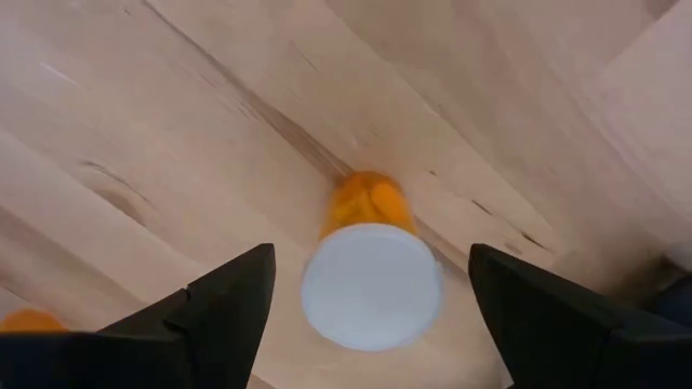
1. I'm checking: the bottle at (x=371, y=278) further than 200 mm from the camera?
no
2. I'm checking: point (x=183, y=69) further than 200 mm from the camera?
no
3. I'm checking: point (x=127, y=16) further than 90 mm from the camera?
yes
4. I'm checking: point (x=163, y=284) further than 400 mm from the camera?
no
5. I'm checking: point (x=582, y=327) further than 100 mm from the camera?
no
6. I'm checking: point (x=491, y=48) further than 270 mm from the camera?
no
